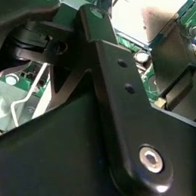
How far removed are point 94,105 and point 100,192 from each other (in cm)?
2.5

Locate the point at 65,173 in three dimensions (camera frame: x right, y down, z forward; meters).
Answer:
(-0.007, 0.015, 0.064)

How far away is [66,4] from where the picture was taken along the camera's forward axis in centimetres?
11.8

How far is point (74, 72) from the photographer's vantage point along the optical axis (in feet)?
0.330

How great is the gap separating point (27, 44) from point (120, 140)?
5.5 centimetres

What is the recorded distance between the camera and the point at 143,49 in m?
0.163

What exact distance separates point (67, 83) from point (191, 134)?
0.144 feet

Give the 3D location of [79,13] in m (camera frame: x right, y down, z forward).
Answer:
(-0.007, -0.031, 0.109)

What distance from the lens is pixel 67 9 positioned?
0.378ft

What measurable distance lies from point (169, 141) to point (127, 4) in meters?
0.079

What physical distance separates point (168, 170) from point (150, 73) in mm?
114

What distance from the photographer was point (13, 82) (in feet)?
0.605

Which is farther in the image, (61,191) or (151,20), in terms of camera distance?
(151,20)

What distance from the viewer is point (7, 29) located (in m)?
0.090

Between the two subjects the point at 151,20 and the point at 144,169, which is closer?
the point at 144,169

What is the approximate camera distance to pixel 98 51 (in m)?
0.089

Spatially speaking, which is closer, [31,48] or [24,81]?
[31,48]

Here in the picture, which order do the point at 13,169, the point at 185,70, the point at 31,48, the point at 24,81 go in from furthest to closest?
1. the point at 24,81
2. the point at 185,70
3. the point at 31,48
4. the point at 13,169

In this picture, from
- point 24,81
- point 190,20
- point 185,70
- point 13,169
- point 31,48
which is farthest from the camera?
point 24,81

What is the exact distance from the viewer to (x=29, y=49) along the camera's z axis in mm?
106

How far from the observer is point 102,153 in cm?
7.2

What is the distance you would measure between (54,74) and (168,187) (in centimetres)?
6.4

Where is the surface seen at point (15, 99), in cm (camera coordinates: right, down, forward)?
(-5.6, 0.1, 21.0)
